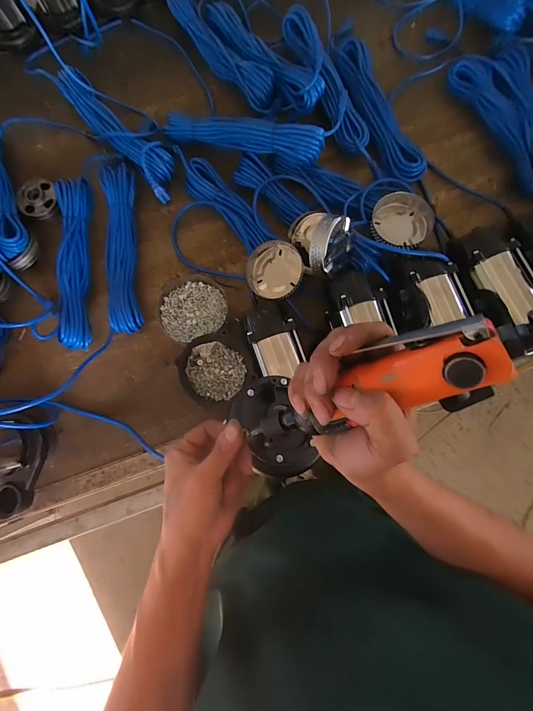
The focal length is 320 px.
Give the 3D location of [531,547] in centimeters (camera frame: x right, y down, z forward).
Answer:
(23.9, 17.3, 28.8)

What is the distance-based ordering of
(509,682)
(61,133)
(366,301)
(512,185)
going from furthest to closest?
(61,133) → (512,185) → (366,301) → (509,682)

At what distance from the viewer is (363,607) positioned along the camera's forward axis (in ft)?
0.85

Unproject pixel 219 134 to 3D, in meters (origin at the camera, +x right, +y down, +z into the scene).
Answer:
(-0.094, -0.443, 0.642)

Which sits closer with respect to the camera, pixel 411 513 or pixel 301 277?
pixel 411 513

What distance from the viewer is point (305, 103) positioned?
0.66 m

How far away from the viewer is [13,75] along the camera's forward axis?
0.77 metres

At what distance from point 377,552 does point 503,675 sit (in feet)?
0.36

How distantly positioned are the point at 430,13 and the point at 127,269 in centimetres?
91.8

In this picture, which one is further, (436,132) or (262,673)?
(436,132)

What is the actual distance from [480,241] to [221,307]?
0.48m

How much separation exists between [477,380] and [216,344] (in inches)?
19.23

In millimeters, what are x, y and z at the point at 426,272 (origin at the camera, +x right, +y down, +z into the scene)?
(283, -146, 565)

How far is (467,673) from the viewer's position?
0.676 ft

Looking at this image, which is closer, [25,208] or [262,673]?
[262,673]

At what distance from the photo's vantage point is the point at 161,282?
0.67 m

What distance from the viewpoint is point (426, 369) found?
18.6 centimetres

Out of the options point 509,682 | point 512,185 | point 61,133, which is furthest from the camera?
point 61,133

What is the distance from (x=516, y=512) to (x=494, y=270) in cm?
132.5

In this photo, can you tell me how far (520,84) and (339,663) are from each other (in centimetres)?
101.5

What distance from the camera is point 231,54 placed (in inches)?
27.91

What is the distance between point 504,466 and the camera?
141.6cm

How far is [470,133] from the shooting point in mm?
696
